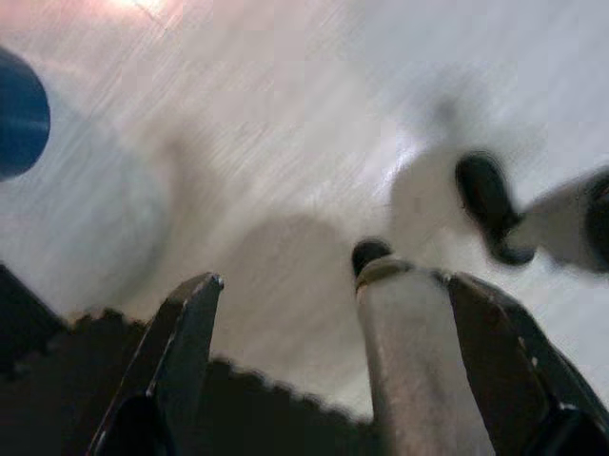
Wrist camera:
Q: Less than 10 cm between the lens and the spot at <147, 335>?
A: yes
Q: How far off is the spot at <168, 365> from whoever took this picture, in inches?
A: Roughly 3 in from the viewpoint.
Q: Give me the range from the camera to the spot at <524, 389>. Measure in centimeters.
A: The spot at <524, 389> sits about 7 cm away.
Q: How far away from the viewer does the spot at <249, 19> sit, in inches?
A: Roughly 23 in.
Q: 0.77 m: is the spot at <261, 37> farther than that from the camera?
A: no
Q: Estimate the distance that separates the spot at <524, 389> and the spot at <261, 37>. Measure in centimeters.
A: 61 cm or so.
